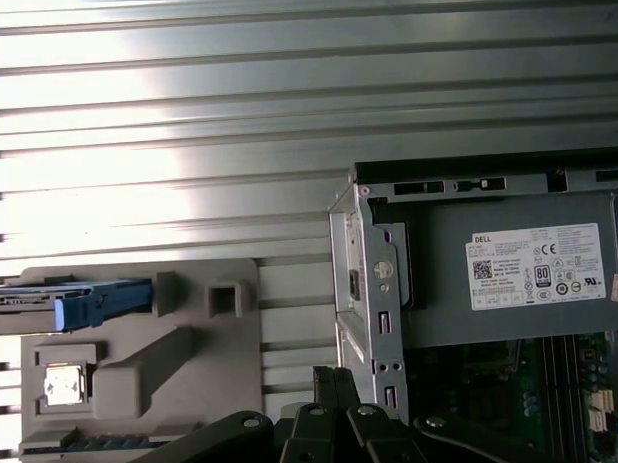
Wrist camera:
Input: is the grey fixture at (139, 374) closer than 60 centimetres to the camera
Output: yes
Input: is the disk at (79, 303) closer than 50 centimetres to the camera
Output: yes
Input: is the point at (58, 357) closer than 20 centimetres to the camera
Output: no
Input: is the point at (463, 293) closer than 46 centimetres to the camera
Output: yes
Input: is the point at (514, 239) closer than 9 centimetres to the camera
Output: no
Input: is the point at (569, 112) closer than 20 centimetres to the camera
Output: no
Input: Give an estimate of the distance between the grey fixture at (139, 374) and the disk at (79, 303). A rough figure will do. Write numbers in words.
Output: five centimetres
